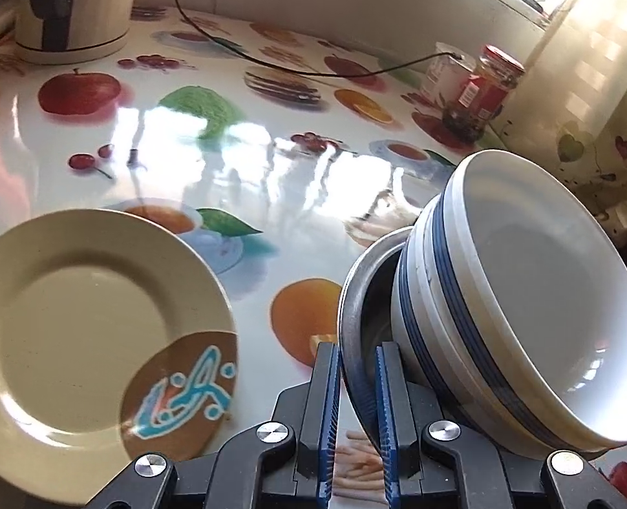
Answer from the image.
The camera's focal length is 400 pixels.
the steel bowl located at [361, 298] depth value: 13 centimetres
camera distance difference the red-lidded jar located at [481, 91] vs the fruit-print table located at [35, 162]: 22 centimetres
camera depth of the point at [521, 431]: 8 centimetres
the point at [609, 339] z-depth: 13 centimetres
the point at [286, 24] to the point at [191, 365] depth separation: 40 centimetres
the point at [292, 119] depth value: 38 centimetres
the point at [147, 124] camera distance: 30 centimetres
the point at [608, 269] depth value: 14 centimetres
